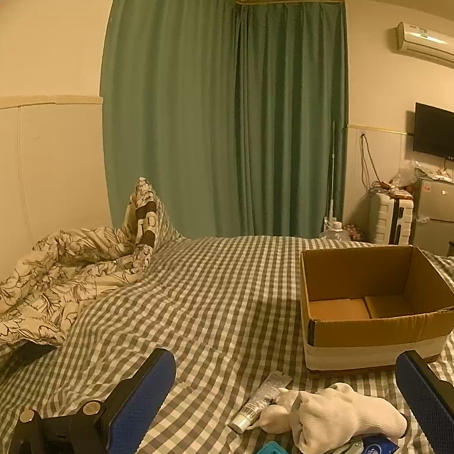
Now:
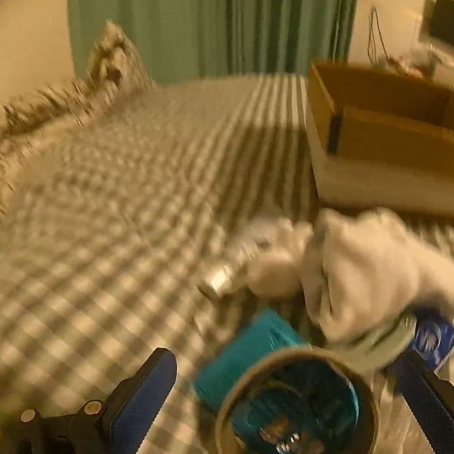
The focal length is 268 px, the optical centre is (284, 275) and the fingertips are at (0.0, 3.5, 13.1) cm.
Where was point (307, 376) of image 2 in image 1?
out of view
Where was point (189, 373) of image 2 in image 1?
out of view
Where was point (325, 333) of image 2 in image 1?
[303, 453]
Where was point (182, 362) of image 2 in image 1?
out of view
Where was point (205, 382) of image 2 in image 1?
out of view
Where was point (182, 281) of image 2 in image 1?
[220, 422]
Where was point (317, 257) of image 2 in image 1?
[297, 414]
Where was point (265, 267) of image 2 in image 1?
[270, 416]
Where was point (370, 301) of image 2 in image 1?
[327, 437]
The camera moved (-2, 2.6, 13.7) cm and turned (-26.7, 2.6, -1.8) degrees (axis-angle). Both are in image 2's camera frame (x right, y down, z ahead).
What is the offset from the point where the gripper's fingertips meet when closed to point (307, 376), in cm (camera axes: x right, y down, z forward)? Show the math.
Match in image 1: out of view, so can't triangulate
Depth ≈ 14.4 cm
Right of the camera ≈ 1.3 cm
Down from the camera ≈ 5.7 cm
Offset = (right, down, depth) − fingertips = (1.3, 5.7, 14.4) − (0.0, 3.5, 13.1) = (1.3, 2.2, 1.3) cm
If I closed now, would that point be between the fingertips? no
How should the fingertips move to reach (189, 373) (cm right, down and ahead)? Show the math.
Match in image 1: out of view, so can't triangulate
Depth ≈ 14.3 cm
Right of the camera ≈ -5.6 cm
Down from the camera ≈ 5.8 cm
Offset = (right, down, depth) − fingertips = (-5.6, 5.8, 14.3) − (0.0, 3.5, 13.1) = (-5.6, 2.3, 1.2) cm
If I closed now, would that point be between the fingertips? no
